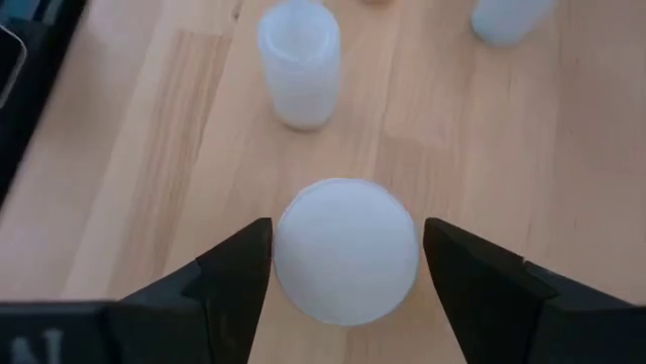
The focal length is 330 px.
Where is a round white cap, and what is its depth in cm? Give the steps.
Location: (346, 248)
Endpoints: (346, 179), (346, 325)
Size in the image = 325 - 179 = 146 px
Physical size ≈ 4.3 cm
Depth = focal length * physical size / size in the image = 330 * 4.3 / 146 = 9.7 cm
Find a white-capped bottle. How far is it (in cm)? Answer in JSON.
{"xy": [299, 34], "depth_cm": 11.8}
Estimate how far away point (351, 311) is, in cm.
9.4
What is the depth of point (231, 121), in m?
0.179
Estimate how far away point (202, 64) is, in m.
0.187
